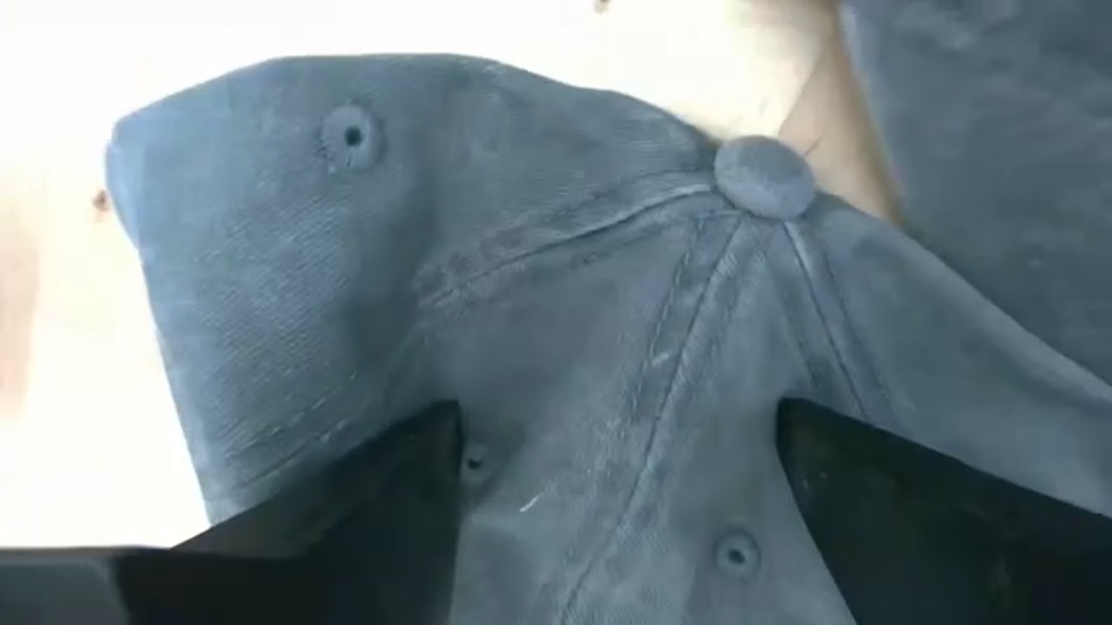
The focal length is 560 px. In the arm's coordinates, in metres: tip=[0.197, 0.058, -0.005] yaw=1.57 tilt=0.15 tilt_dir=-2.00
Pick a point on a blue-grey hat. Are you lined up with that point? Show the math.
Blue-grey hat: pixel (574, 330)
Where the gripper would land: (612, 415)
Error right in the image ≈ -0.007 m
Error up in the image ≈ 0.018 m
Image right, in the arm's axes = (cos(yaw), sin(yaw)) = (cos(1.57), sin(1.57)) = (0.001, 1.000)
Image up, in the arm's axes = (-sin(yaw), cos(yaw)) = (-1.000, 0.001)
Move = error right × image right + error up × image up = -0.007 × (0.001, 1.000) + 0.018 × (-1.000, 0.001) = (-0.018, -0.007) m
Goal = tip + move = (0.197, 0.058) + (-0.018, -0.007) = (0.179, 0.051) m
Distance to move = √((-0.018)² + (-0.007)²) = 0.019 m
Lined up (within 0.02 m)? 0.019 < 0.02, so yes
